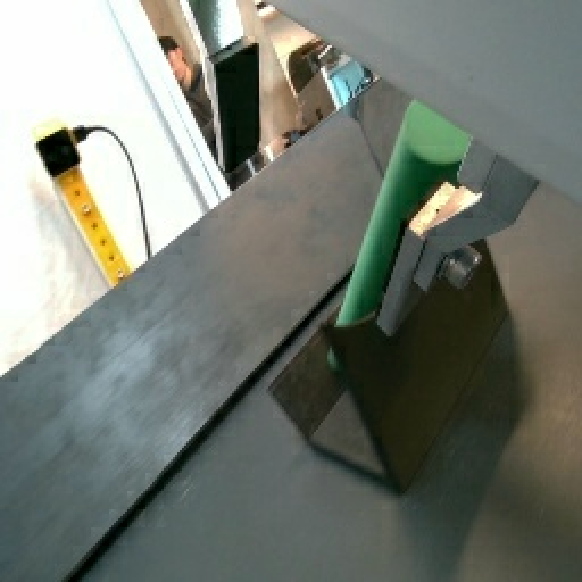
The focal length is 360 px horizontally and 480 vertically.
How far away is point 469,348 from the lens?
0.20 meters

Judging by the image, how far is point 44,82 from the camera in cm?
50.5

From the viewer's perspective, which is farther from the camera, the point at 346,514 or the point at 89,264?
the point at 89,264

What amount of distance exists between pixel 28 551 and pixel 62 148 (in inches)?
13.74

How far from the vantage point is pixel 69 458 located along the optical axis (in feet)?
1.11

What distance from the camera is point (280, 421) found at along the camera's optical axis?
11.46 inches

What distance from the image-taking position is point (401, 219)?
15.3 cm

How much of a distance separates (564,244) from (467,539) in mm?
179

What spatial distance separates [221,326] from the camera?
0.41 metres

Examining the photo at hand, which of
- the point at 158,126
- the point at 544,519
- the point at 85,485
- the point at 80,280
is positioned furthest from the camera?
the point at 158,126

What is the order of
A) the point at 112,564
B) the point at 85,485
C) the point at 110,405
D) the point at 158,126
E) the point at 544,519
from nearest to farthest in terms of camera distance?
the point at 544,519 < the point at 112,564 < the point at 85,485 < the point at 110,405 < the point at 158,126

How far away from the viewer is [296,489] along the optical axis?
21.7cm

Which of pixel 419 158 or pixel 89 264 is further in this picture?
pixel 89 264

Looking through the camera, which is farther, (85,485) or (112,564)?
(85,485)

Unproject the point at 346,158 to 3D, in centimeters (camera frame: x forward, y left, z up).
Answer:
(56.6, -9.9, 16.2)

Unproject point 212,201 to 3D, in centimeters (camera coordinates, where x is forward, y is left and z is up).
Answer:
(58.4, 11.8, 11.4)

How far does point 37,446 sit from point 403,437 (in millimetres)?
351

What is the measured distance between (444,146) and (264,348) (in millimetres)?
285

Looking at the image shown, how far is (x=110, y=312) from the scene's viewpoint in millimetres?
424

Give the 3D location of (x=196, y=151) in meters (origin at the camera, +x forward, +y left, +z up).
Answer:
(0.575, 0.142, 0.173)

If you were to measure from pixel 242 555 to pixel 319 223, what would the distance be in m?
0.35

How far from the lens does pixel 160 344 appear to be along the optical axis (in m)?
0.40

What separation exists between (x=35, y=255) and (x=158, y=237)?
16.6 cm
